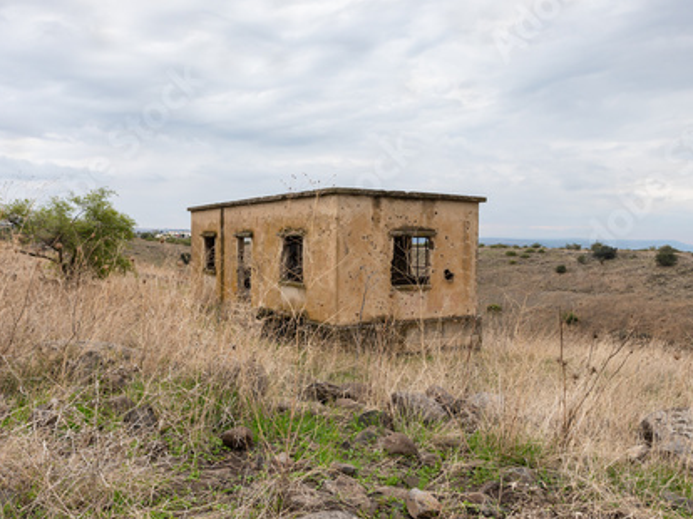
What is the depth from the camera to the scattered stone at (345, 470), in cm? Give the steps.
Edge pixels: (330, 465), (357, 472)
Actual size parallel to the image plane ~ 16.0 cm
Size in pixels = sqrt((357 - 330)**2 + (472 - 465)**2) = 28 px
Focal length ~ 500 px
Depth = focal length * actual size / size in pixels = 500 * 16.0 / 28 = 285.7 cm
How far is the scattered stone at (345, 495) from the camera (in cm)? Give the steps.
Edge pixels: (331, 478), (372, 512)
Actual size parallel to the image plane ~ 27.0 cm
Size in pixels = sqrt((372 - 331)**2 + (512 - 478)**2) = 53 px
Depth = focal length * actual size / size in pixels = 500 * 27.0 / 53 = 254.7 cm
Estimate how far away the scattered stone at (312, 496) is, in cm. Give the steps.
Edge pixels: (285, 501), (340, 504)
Actual size parallel to the image plane ~ 26.7 cm
Size in pixels = sqrt((340 - 285)**2 + (504 - 501)**2) = 55 px
Depth = focal length * actual size / size in pixels = 500 * 26.7 / 55 = 242.7 cm
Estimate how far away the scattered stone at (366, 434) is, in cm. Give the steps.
Edge pixels: (354, 443), (378, 429)
Actual size parallel to the image plane ~ 18.5 cm
Size in pixels = sqrt((378 - 354)**2 + (443 - 429)**2) = 28 px
Depth = focal length * actual size / size in pixels = 500 * 18.5 / 28 = 330.4 cm
